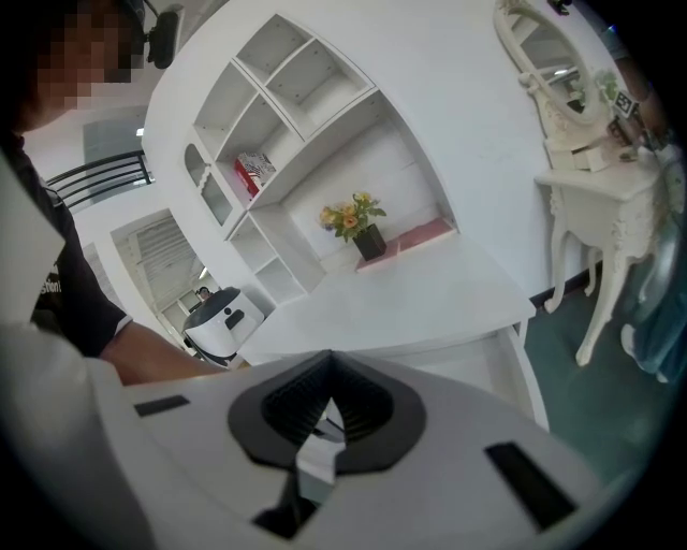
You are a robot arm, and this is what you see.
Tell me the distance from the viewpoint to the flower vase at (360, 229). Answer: About 598 millimetres from the camera.
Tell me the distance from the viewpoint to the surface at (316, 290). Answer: About 815 millimetres from the camera.
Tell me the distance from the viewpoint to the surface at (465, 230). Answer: About 433 millimetres from the camera.
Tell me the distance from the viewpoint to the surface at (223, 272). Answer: About 1474 millimetres from the camera.
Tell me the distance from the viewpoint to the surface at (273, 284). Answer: About 983 millimetres from the camera.
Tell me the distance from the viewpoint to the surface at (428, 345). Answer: About 242 millimetres from the camera.
